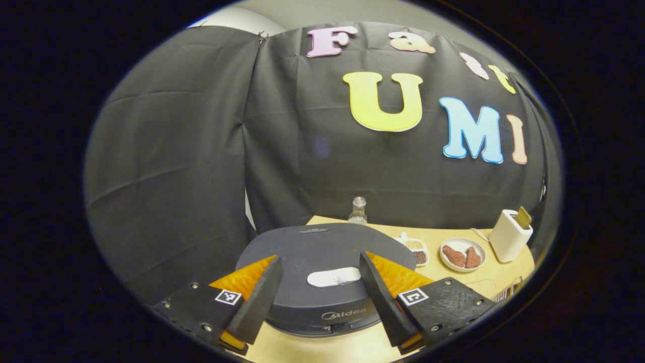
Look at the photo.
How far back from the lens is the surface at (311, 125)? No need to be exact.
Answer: 67 cm
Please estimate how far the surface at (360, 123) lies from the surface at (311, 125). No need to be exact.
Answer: 21 cm
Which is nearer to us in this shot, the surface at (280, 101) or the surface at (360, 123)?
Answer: the surface at (360, 123)
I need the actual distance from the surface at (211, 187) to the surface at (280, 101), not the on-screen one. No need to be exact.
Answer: 58 cm
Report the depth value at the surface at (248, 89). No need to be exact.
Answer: 71 cm
